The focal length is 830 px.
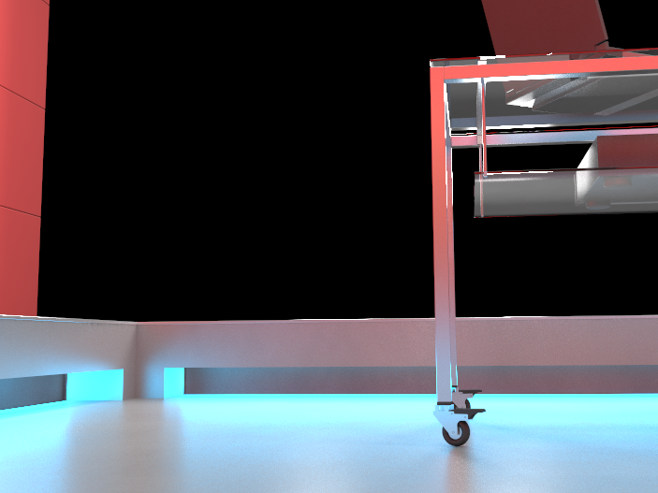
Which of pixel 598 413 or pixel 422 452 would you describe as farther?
pixel 598 413

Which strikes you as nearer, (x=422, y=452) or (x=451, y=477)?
(x=451, y=477)

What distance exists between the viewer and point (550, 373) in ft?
9.09

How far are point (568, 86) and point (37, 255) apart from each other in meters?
2.80

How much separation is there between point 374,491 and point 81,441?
0.78m

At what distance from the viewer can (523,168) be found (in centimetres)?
346

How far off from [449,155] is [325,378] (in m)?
1.16

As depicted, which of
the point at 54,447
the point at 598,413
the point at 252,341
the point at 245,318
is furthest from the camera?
the point at 245,318

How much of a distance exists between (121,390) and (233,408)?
56 centimetres

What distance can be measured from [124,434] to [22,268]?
2.18 metres

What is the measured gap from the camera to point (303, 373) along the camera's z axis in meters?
2.91

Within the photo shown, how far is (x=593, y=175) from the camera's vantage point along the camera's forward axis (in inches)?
58.3

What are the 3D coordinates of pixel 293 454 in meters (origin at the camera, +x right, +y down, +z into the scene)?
(-0.06, 0.34, 1.36)

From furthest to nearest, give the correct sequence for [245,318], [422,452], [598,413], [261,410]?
[245,318] → [261,410] → [598,413] → [422,452]

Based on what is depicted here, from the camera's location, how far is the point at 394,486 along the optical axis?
3.40ft

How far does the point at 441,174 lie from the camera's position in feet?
4.84

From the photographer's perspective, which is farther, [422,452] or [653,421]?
[653,421]

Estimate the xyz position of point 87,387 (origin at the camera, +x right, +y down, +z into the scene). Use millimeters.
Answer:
(-779, 457, 2727)

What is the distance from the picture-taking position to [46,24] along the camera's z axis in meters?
3.89

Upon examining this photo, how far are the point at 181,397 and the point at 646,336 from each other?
153 cm

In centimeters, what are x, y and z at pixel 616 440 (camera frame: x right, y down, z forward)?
(52, 35, 148)

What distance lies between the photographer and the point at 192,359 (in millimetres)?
2781

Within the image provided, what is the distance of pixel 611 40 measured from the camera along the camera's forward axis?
3.45 meters
